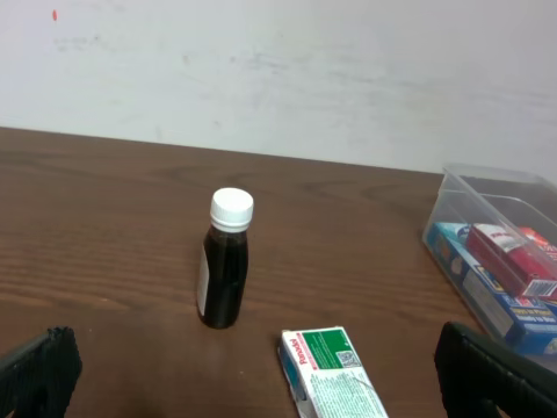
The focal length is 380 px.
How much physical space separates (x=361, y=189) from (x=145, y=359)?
41.0 cm

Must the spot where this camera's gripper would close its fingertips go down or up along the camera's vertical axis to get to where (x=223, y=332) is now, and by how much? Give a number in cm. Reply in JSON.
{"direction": "down", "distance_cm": 6.7}

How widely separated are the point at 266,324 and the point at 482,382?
25.5 centimetres

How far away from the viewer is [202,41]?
526mm

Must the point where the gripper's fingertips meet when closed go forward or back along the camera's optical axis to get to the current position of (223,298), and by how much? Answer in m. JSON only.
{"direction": "forward", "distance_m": 0.196}

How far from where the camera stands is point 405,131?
642 millimetres

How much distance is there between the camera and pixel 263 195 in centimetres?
51.2

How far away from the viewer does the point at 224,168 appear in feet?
1.834

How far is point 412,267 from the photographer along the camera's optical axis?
436 millimetres

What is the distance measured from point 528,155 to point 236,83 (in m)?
0.529

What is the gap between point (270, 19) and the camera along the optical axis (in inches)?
20.66

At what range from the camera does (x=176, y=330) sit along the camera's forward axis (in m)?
0.297

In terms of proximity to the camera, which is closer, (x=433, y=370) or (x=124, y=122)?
(x=433, y=370)

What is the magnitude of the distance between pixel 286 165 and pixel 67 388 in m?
0.539

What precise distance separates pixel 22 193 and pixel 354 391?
40.8 cm

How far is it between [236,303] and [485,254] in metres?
0.258

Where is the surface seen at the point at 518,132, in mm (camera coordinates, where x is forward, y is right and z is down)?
(670, 404, -129)

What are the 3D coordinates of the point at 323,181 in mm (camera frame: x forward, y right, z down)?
(584, 66, -42)

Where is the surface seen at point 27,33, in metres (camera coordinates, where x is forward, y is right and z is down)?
(0.490, -0.348, -0.244)

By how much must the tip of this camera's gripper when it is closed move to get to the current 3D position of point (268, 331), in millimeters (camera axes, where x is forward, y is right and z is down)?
(221, 0, 68)

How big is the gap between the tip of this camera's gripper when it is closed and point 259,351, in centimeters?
21.7

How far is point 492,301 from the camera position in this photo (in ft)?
1.198

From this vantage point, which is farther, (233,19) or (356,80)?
(356,80)

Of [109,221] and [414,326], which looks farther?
[109,221]

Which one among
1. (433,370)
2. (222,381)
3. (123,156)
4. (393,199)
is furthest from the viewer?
(393,199)

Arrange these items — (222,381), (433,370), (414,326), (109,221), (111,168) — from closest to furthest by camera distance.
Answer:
(222,381) → (433,370) → (414,326) → (109,221) → (111,168)

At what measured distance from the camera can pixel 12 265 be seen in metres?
0.318
